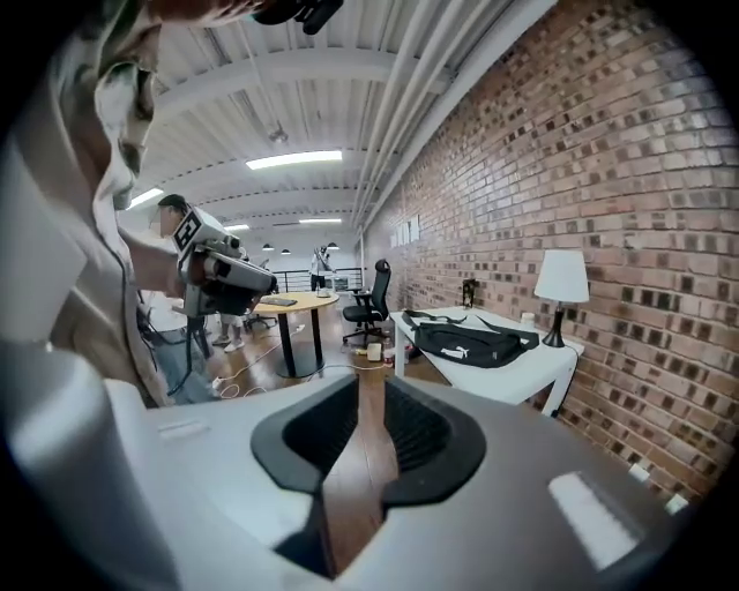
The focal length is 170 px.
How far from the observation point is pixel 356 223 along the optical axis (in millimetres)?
4961

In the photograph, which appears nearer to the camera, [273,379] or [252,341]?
[273,379]

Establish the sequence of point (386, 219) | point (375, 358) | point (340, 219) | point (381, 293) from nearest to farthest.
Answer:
point (375, 358)
point (381, 293)
point (386, 219)
point (340, 219)

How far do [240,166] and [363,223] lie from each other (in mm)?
3511

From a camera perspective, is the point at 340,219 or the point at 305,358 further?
the point at 340,219

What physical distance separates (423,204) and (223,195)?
5.19 meters

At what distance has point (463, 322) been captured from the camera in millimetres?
820

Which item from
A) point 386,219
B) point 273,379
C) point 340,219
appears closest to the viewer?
point 273,379

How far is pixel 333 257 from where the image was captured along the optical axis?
16.785ft

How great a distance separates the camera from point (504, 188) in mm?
763

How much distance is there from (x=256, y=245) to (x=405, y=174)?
4.96 m

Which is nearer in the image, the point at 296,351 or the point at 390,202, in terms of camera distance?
the point at 296,351

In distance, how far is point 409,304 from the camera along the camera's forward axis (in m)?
2.47

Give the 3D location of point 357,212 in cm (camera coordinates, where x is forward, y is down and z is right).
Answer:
(479.6, -227.3, -41.2)

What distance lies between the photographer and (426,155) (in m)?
1.57

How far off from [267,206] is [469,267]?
16.813 feet

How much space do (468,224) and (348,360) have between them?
70.15 inches

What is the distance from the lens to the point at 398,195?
8.472 ft

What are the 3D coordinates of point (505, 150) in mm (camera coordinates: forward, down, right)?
(678, -798, 757)

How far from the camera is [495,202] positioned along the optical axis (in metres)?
0.84

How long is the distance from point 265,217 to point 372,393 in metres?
5.82

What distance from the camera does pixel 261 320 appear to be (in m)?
3.18

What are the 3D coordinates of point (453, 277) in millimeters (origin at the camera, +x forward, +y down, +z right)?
(1375, -114, 681)
